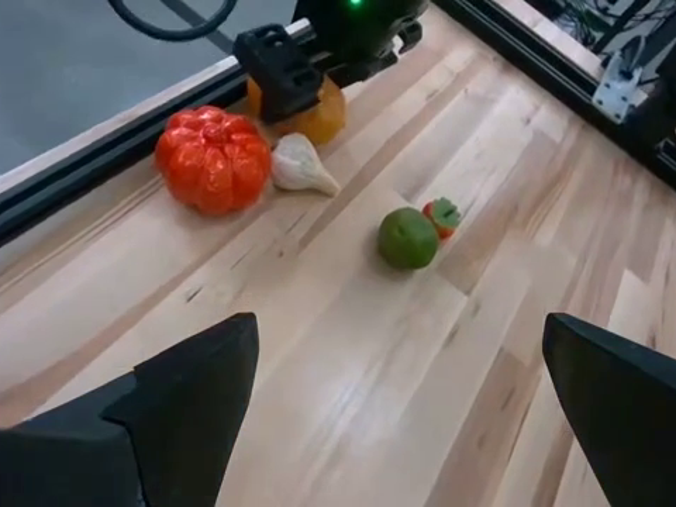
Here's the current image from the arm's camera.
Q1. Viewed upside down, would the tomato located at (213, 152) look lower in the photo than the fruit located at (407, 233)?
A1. yes

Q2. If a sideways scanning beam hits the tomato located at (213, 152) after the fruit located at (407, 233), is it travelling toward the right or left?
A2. left

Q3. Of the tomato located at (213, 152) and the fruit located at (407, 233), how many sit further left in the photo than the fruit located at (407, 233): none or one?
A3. one

